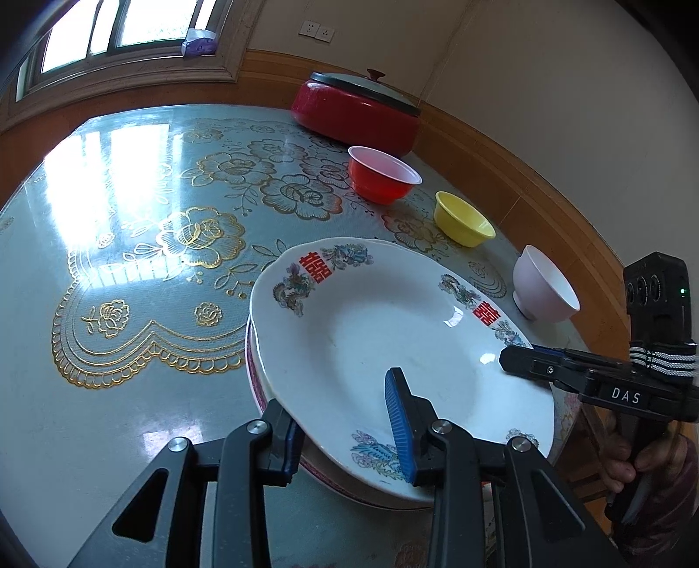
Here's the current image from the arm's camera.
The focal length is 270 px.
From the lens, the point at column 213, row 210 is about 246 mm away.
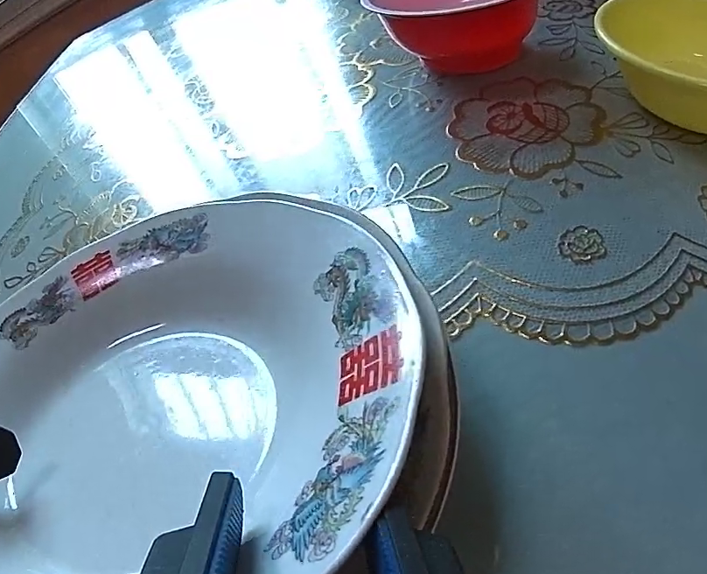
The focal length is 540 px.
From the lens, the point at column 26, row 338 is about 200 mm away.
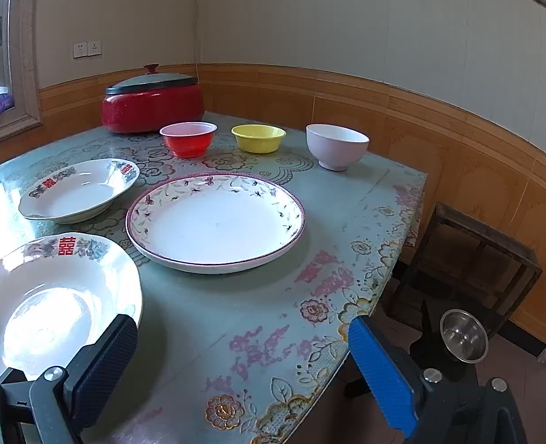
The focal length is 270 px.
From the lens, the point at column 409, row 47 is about 980 mm away.
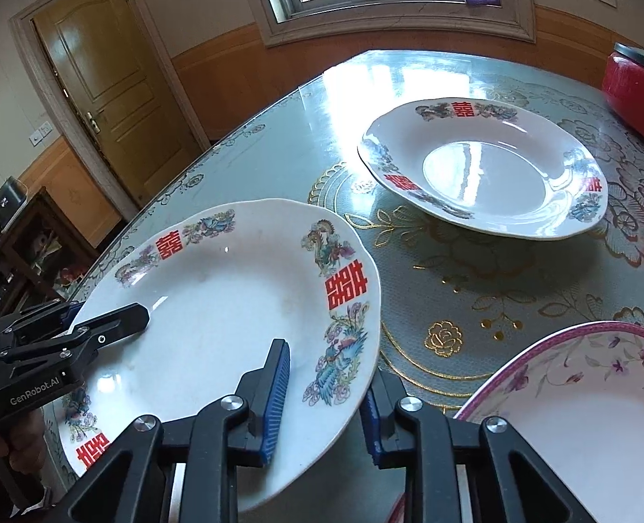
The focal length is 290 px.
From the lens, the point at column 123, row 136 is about 1730 mm away.
